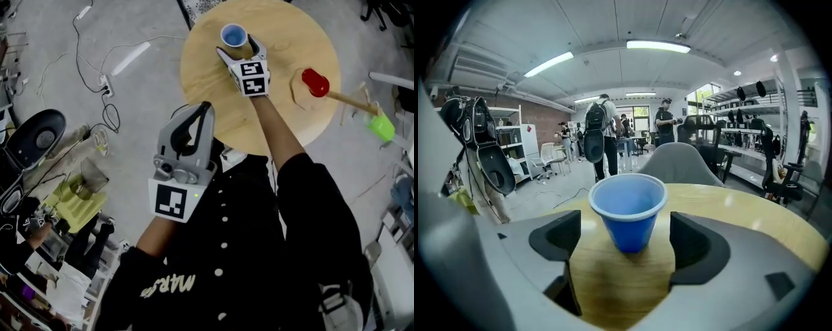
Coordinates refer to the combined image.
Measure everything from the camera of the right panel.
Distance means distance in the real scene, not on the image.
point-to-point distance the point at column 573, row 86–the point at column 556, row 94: 1.00 m
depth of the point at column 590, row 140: 1.33 m
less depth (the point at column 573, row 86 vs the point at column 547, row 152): the point at column 547, row 152
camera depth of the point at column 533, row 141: 2.36 m
